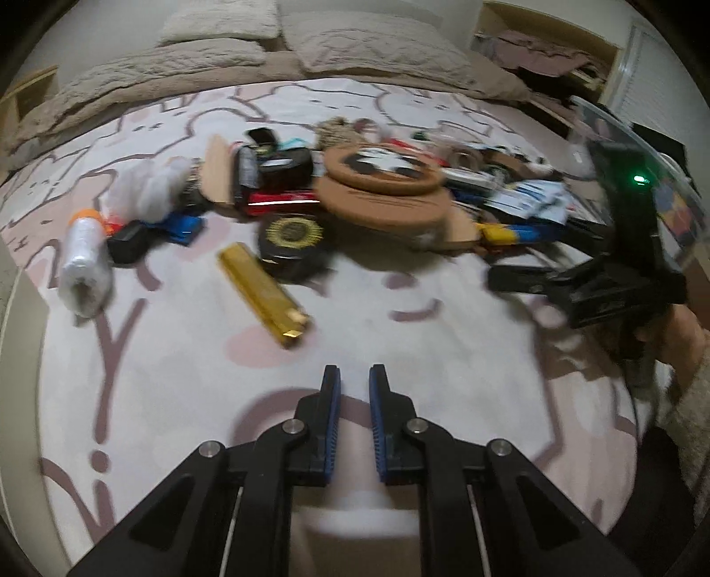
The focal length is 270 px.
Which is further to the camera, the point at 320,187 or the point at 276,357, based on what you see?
the point at 320,187

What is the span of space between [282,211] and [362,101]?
0.430 meters

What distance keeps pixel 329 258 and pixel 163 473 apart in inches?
6.17

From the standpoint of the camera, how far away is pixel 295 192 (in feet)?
0.590

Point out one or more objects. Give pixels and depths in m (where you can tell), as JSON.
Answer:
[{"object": "black round tin", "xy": [292, 242], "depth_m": 0.157}, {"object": "gold bar-shaped case", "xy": [262, 294], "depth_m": 0.142}, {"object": "clear container", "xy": [672, 198]}]

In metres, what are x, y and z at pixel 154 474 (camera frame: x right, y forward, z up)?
(-0.091, 0.082, -0.078)

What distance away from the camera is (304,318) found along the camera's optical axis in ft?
0.465

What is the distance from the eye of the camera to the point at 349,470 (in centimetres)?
10.2

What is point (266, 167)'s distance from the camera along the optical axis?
181mm

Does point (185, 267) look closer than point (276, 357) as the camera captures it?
No

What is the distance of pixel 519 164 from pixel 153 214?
38.9cm

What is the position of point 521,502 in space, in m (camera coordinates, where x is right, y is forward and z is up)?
(0.040, 0.042, -0.047)

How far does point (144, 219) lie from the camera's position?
148 mm

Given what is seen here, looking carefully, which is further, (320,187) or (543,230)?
(543,230)

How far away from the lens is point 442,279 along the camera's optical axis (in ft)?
0.575

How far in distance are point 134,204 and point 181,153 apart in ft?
0.553

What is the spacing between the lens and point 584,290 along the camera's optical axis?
0.382 feet

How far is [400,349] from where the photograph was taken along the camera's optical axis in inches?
5.58
